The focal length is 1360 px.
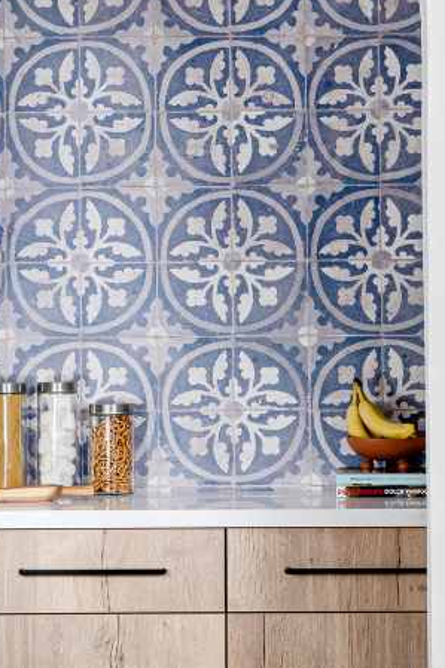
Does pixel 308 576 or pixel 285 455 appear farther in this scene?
pixel 285 455

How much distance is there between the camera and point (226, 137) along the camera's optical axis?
3605 millimetres

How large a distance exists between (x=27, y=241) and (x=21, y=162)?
206mm

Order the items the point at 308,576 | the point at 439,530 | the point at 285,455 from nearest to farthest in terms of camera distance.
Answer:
1. the point at 439,530
2. the point at 308,576
3. the point at 285,455

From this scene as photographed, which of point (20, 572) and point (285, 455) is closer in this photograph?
point (20, 572)

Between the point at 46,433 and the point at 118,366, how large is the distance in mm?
263

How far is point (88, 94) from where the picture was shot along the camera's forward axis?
11.9 feet

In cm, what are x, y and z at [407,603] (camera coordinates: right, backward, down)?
(40, -287, 58)

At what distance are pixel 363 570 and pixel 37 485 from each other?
978mm

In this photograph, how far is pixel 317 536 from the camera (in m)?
2.90

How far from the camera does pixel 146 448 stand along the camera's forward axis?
3556 millimetres

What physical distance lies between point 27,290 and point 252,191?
645 millimetres

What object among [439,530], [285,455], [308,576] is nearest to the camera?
[439,530]

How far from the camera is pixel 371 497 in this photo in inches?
127

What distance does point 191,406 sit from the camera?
3557mm

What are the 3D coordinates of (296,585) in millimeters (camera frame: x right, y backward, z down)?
(160, -2885, 542)

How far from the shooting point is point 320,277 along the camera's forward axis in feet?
11.7

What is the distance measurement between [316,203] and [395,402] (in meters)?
0.56

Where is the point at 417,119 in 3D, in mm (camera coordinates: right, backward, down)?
(509, -3578, -556)

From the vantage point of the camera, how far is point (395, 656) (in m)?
2.86

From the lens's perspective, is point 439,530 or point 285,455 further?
point 285,455

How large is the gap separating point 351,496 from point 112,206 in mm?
1007

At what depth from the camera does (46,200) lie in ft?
11.9
